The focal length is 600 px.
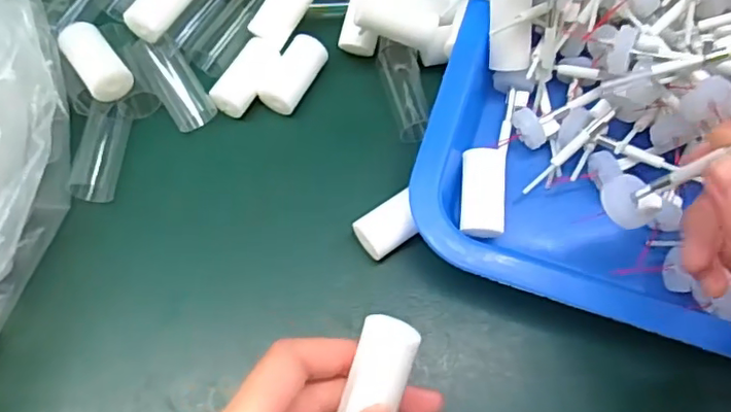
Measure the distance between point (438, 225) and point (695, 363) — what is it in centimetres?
13.0

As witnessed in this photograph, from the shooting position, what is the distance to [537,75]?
0.998 feet

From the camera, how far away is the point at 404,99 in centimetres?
31.5

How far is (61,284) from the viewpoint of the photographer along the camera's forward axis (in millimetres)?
275

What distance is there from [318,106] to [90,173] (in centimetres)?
11.9

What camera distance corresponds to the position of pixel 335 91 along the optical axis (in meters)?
0.33

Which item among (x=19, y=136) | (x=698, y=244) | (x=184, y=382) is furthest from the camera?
(x=184, y=382)

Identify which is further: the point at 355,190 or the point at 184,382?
the point at 355,190

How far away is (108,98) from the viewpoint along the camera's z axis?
292mm

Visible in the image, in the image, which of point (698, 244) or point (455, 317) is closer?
point (698, 244)

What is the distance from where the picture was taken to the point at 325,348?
21.6cm

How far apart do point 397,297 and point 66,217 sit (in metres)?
0.16

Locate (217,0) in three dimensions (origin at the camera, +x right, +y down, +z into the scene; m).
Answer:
(-0.083, -0.115, 0.338)

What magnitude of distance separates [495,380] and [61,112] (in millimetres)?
240

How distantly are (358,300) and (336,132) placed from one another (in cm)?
9.2

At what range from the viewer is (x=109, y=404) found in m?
0.26

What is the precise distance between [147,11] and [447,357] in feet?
0.74

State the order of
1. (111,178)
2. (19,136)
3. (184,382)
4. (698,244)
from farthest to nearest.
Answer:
(111,178)
(184,382)
(19,136)
(698,244)

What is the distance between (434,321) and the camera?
0.908 ft

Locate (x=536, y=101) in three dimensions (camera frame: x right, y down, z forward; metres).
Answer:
(0.088, -0.054, 0.310)

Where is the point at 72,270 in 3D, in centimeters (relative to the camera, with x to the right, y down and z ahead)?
(-13.5, 3.0, 27.8)

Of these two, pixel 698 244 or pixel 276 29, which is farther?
pixel 276 29

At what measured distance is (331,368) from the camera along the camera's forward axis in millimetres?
213
